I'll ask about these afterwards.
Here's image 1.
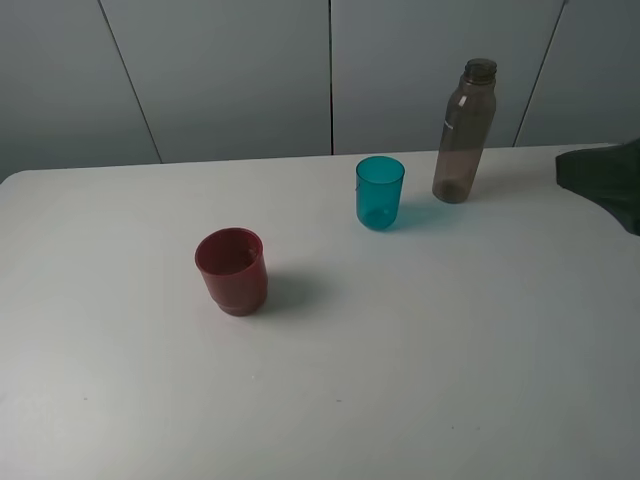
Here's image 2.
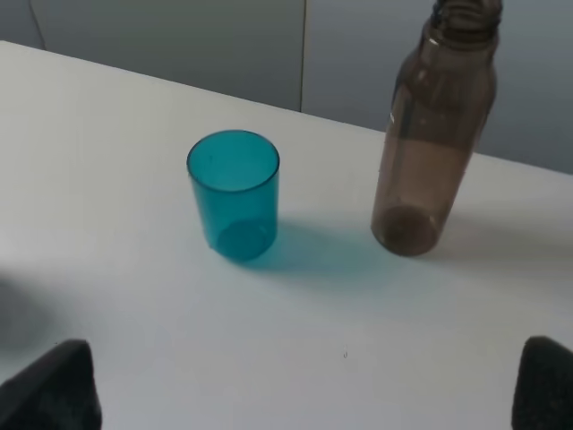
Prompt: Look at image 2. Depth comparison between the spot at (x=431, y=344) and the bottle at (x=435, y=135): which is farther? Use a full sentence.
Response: Out of the spot at (x=431, y=344) and the bottle at (x=435, y=135), the one further from the camera is the spot at (x=431, y=344).

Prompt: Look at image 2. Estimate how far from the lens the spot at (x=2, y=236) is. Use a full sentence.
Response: The camera is separated from the spot at (x=2, y=236) by 18.7 inches.

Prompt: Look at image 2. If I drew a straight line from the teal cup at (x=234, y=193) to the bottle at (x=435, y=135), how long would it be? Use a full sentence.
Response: The distance of the teal cup at (x=234, y=193) from the bottle at (x=435, y=135) is about 5.7 inches.

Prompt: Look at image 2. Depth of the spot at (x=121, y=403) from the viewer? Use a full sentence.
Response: From where the picture was taken, the spot at (x=121, y=403) is about 15.4 inches away.

